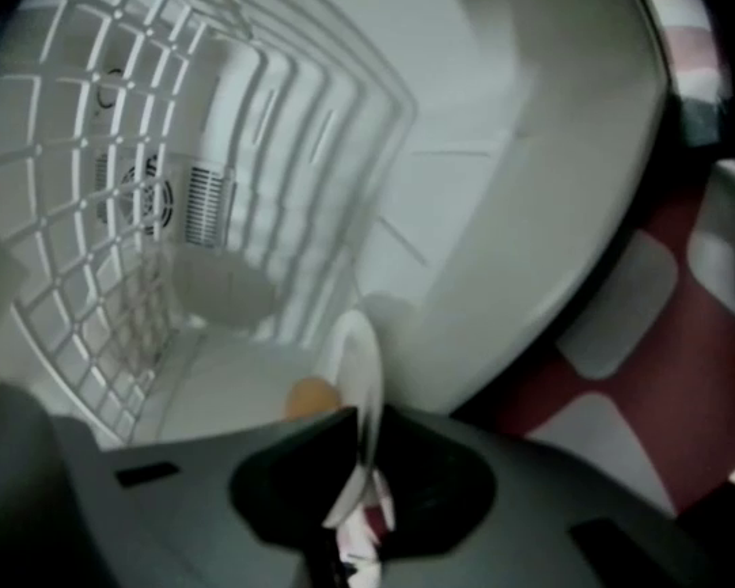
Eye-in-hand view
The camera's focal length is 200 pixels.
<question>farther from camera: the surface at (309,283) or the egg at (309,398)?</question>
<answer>The more distant is the surface at (309,283).</answer>
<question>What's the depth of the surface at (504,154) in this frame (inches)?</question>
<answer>Close to 3 in.</answer>
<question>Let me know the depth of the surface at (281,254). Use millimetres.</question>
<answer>228 mm.</answer>
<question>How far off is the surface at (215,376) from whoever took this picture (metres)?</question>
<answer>Depth: 0.20 m.</answer>
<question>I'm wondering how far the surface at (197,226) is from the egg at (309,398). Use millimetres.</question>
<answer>222 mm or so.</answer>
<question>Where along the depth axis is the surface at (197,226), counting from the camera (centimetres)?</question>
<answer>19 cm, roughly.</answer>
